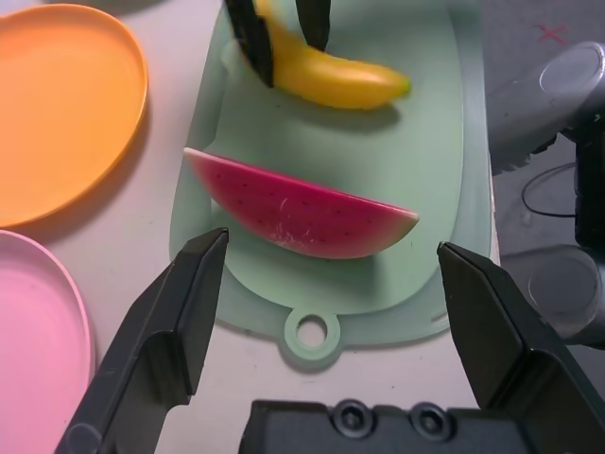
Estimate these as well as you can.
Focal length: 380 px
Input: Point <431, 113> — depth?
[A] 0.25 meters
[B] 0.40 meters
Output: [A]
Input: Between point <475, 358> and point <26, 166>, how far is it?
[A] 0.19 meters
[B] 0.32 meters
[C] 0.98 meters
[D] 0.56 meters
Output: [B]
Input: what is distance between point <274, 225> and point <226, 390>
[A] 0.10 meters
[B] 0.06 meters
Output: [A]
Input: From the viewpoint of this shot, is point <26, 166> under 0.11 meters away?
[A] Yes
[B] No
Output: [B]
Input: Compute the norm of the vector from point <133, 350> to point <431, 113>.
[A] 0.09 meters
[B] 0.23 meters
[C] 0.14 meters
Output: [B]
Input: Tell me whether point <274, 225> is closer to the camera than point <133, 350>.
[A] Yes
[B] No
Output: [B]
